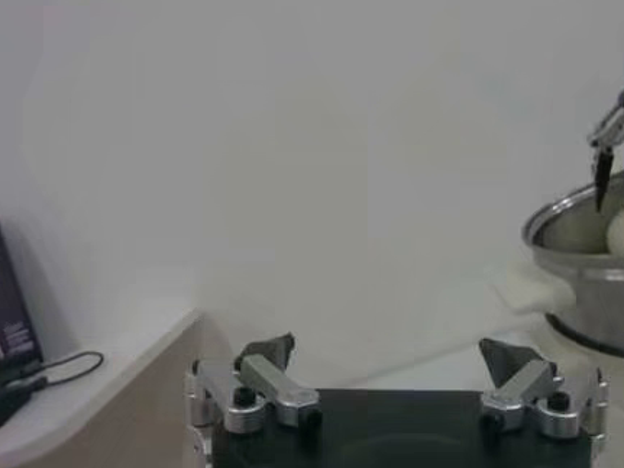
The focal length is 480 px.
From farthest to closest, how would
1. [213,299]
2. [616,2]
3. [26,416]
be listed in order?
[213,299]
[616,2]
[26,416]

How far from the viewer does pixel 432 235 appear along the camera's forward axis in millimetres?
719

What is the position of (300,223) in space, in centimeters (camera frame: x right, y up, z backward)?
(-1.6, 1.6, -75.7)

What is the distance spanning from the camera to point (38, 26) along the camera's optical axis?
31.08 inches

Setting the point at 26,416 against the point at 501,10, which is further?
the point at 501,10

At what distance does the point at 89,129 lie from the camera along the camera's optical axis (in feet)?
2.626

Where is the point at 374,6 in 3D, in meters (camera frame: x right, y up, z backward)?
(0.092, 0.331, -0.687)

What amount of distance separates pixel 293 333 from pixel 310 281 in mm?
92

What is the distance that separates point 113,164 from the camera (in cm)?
80.2

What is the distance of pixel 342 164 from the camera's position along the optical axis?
2.397 feet

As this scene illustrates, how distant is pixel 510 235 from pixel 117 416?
729mm

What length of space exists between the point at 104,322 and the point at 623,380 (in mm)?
778

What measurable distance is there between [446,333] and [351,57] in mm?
447

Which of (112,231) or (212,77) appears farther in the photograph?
(112,231)

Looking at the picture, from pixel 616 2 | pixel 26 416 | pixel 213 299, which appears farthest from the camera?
pixel 213 299

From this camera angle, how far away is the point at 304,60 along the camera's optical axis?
28.29 inches

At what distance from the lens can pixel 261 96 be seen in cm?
74.0

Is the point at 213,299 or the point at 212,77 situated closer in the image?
the point at 212,77

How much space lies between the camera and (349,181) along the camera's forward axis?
73.2cm

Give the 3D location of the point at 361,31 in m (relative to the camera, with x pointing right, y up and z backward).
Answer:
(0.074, 0.297, -0.696)

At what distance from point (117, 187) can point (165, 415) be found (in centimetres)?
39.3

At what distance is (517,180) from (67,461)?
91.1cm

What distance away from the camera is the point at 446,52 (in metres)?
0.676
